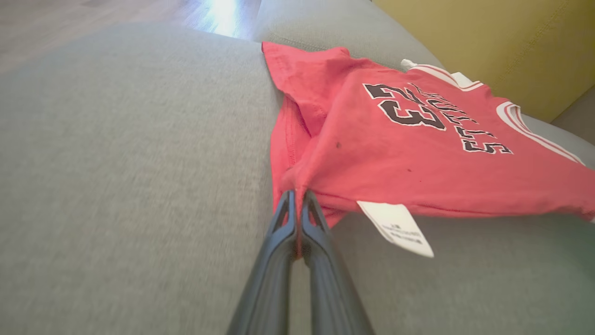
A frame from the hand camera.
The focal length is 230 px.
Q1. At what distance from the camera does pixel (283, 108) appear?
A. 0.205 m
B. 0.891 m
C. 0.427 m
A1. A

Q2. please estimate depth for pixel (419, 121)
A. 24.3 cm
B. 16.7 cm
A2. A

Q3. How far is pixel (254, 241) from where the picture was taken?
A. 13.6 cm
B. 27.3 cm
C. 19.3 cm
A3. A

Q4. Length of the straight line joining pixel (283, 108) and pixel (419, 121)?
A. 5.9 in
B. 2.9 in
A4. A

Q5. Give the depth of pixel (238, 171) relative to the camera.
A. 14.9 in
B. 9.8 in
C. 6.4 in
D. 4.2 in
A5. C

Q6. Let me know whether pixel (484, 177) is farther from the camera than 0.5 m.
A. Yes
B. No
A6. B

